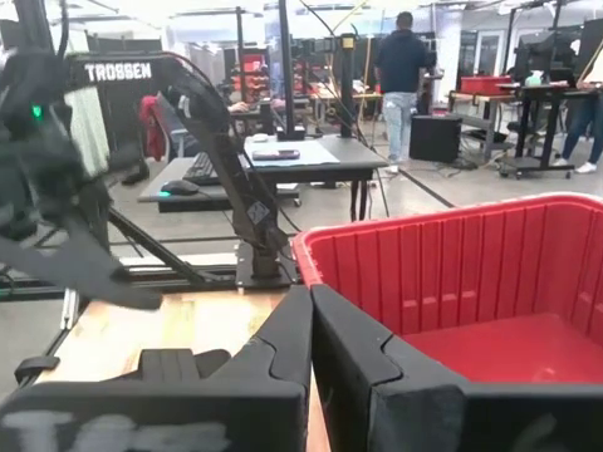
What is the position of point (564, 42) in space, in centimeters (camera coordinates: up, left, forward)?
(199.3, -283.7, 460.6)

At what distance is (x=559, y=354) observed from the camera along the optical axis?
0.61 meters

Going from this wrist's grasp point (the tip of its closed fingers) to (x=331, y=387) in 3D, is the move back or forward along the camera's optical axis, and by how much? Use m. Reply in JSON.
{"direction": "back", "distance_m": 0.026}

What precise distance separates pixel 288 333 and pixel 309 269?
0.41 meters

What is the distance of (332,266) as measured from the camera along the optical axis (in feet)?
1.98

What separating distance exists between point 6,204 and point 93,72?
0.20m

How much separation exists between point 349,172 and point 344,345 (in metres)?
1.24

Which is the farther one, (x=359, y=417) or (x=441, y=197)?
(x=441, y=197)

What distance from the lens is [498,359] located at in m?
0.61

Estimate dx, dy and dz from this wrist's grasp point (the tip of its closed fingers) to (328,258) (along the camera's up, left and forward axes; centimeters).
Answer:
(-2.8, -3.6, 48.7)

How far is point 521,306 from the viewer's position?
68.8 centimetres

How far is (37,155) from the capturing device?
0.42 m

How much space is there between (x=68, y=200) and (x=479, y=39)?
19.502 ft

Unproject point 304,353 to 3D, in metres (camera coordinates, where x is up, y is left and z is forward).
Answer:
(-0.021, 0.000, 0.067)

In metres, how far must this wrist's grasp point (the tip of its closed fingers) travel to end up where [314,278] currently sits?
0.36

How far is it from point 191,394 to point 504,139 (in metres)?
5.77

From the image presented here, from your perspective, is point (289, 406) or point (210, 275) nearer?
point (289, 406)

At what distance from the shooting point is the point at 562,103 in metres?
4.61

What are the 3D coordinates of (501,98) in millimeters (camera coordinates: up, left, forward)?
(1412, -2207, 4667)

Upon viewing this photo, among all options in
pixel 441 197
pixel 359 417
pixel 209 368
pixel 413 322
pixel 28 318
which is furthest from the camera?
pixel 441 197

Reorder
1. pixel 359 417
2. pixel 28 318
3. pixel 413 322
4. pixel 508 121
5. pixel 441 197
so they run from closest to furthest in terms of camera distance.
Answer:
pixel 359 417 < pixel 413 322 < pixel 28 318 < pixel 441 197 < pixel 508 121

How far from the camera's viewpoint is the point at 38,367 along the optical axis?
1.972 feet

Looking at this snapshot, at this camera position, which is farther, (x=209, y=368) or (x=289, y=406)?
(x=209, y=368)

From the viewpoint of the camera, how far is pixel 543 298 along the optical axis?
684 mm

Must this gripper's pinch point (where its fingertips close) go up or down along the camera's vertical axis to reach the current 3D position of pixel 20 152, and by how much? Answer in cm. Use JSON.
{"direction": "up", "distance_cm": 9.9}

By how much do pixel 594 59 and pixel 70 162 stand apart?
5.23 metres

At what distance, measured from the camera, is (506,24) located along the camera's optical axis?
17.135 feet
